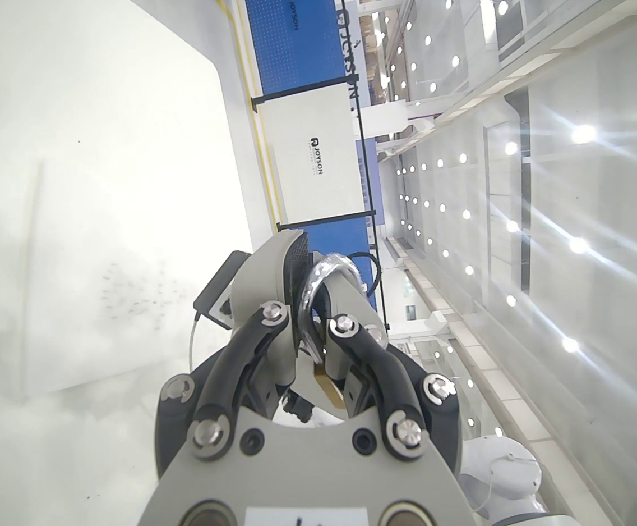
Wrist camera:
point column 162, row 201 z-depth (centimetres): 36.9
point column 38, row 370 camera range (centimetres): 20.0
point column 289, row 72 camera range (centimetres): 260.9
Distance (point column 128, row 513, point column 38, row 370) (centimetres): 19.9
